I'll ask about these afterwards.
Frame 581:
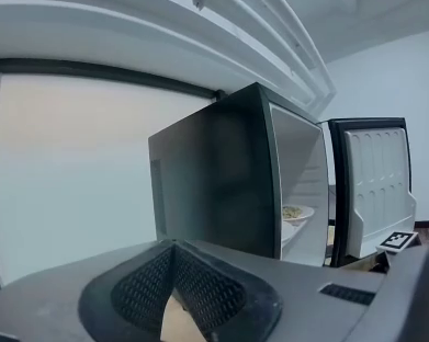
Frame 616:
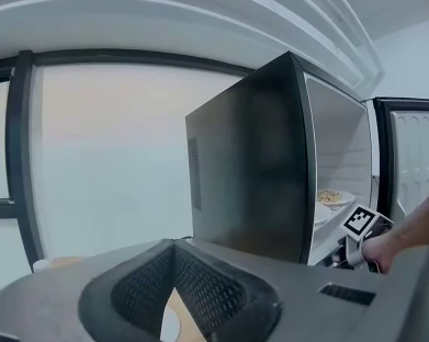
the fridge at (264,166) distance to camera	245mm
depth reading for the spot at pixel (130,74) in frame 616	792mm
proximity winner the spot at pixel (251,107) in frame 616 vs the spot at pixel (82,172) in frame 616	the spot at pixel (251,107) in frame 616
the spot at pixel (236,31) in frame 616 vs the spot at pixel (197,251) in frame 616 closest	the spot at pixel (197,251) in frame 616
